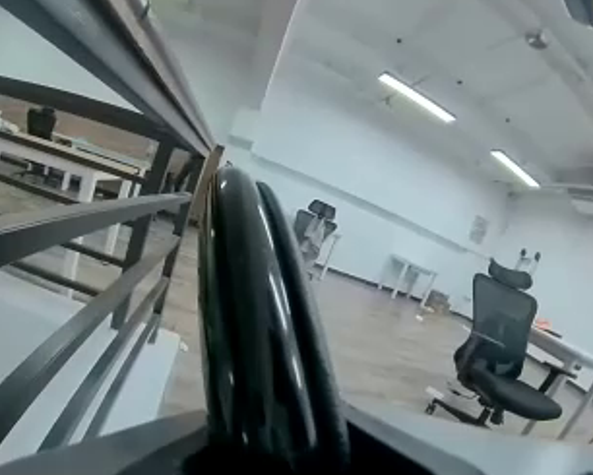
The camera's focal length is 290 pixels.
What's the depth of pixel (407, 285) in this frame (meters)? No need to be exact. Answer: It's about 5.6 m away.
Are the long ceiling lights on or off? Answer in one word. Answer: On
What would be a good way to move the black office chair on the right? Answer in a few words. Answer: Roll it gently by its backrest
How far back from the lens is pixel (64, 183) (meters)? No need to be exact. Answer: I'd estimate 3.5 m.
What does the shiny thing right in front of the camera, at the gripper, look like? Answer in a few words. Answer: Glossy, black and rounded
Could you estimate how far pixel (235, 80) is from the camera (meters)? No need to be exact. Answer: I'd estimate 4.3 m.
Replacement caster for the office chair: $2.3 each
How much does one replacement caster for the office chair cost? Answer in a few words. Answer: $2.3 each
